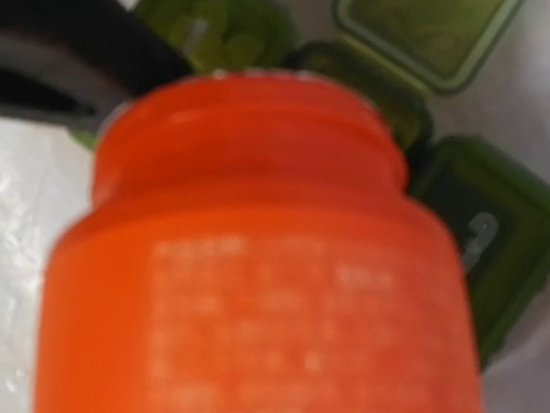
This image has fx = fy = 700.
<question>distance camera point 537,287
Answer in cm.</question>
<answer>Somewhere near 11.5 cm.</answer>
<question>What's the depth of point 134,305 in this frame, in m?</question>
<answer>Roughly 0.061 m from the viewpoint.</answer>
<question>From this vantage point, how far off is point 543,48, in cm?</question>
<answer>The camera is 13.7 cm from point 543,48.</answer>
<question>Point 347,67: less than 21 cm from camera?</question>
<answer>yes</answer>
